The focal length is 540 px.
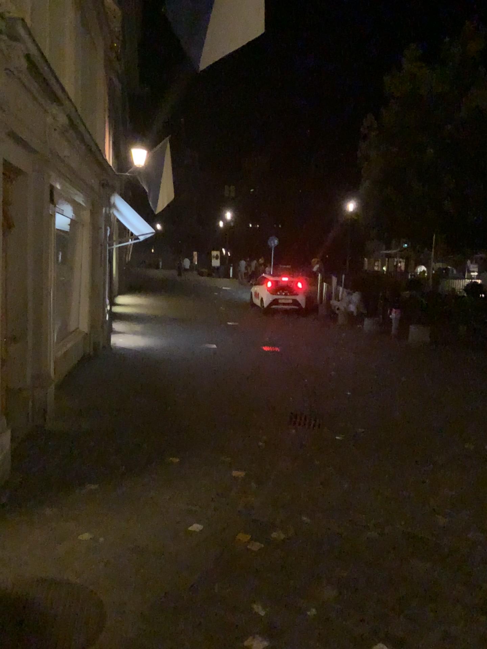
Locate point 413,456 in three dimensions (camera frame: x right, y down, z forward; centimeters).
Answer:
(155, 126, 489)

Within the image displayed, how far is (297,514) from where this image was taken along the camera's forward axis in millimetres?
3605

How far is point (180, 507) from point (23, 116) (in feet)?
10.4

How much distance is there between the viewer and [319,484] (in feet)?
13.7

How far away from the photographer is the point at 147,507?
11.8 ft

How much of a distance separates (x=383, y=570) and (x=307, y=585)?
46 cm

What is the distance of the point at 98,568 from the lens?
282 centimetres

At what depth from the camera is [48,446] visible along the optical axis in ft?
15.4

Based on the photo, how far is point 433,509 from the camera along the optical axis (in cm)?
376

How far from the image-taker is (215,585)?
2732 mm

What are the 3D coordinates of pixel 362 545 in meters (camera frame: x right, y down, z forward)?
(0.71, 1.35, 3.21)

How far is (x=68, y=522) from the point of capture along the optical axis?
3.31 meters

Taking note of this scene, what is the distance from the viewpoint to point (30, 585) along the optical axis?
8.65ft

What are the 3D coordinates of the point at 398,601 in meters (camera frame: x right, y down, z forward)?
(0.77, 1.40, 2.67)
